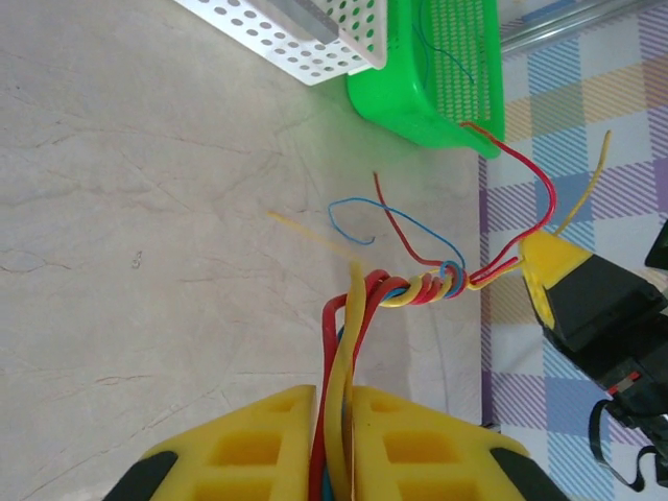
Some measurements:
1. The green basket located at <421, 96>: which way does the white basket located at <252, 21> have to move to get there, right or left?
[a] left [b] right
b
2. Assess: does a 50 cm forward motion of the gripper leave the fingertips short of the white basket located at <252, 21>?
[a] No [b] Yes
a
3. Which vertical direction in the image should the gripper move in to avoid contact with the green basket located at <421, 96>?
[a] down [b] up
a
